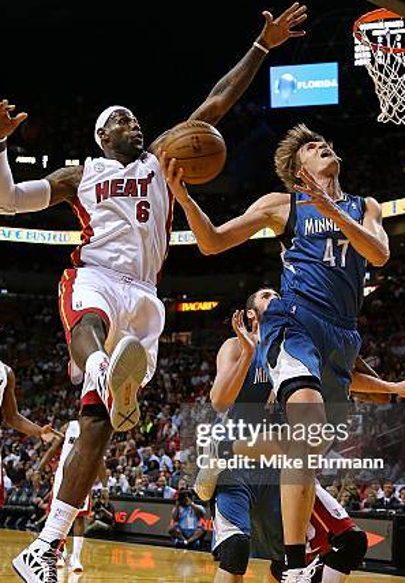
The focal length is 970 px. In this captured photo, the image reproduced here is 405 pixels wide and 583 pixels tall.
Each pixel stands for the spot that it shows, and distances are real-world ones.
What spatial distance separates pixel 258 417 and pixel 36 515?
13837 millimetres

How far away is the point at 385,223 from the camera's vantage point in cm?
2643

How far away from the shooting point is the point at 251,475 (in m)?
5.15

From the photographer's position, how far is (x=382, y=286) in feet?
89.9

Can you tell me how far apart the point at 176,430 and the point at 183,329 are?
10359 millimetres

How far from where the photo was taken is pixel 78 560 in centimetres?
1123

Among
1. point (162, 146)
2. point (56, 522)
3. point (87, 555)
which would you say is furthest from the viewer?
point (87, 555)

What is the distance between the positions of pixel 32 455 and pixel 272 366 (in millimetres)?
17602

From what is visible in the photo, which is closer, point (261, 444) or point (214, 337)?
point (261, 444)

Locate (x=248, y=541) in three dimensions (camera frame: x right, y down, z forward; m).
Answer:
(0.23, 1.25, 4.82)

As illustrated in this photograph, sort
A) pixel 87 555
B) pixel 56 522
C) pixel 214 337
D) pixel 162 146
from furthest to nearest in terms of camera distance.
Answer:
pixel 214 337
pixel 87 555
pixel 162 146
pixel 56 522

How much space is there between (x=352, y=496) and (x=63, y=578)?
4.63 m

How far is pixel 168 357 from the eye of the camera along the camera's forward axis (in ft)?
96.9

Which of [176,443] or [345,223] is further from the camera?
[176,443]

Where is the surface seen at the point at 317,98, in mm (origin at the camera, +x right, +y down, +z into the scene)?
(3138, -5265, 26521)

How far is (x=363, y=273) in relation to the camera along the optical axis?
501 cm

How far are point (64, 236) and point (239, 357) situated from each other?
25548 millimetres

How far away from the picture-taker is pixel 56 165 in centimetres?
3260

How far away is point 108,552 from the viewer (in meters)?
14.2

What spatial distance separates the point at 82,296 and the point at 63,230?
2710cm

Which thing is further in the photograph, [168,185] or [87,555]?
[87,555]

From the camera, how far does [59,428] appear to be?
26.1 m

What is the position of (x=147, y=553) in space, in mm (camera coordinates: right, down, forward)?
(-781, 3752, 13864)
